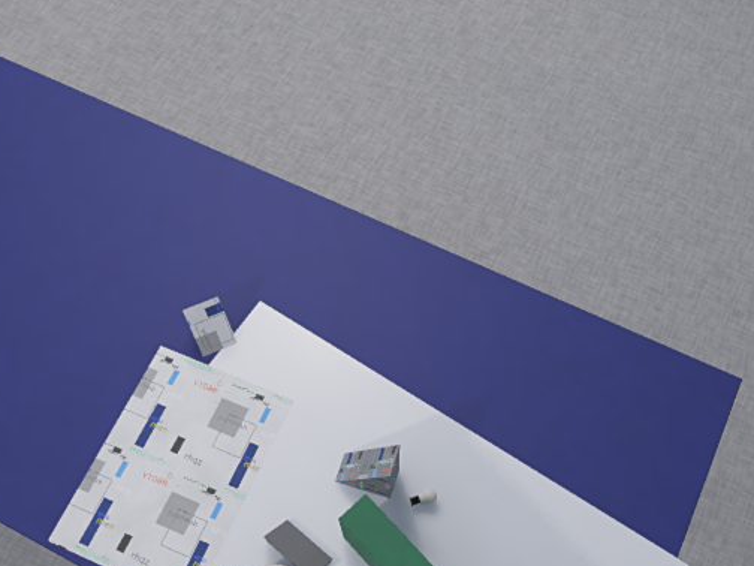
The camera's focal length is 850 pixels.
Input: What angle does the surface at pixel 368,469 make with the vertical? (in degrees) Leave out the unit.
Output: 33
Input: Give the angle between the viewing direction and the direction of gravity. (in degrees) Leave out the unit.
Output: 28
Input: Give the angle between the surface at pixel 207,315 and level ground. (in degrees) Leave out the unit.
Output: 54
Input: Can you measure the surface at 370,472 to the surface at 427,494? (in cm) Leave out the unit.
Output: 9.2
